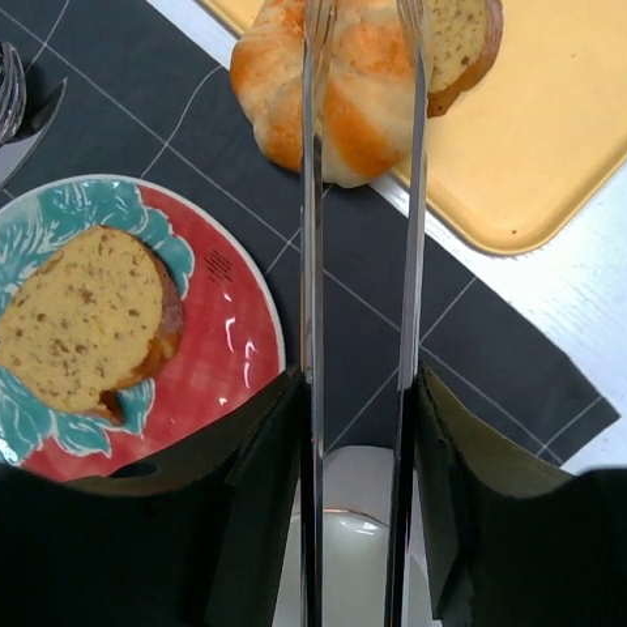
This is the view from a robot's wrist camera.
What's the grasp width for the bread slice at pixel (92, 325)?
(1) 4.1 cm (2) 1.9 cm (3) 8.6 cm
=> 3
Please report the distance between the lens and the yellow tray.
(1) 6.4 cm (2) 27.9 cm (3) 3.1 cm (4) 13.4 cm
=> 2
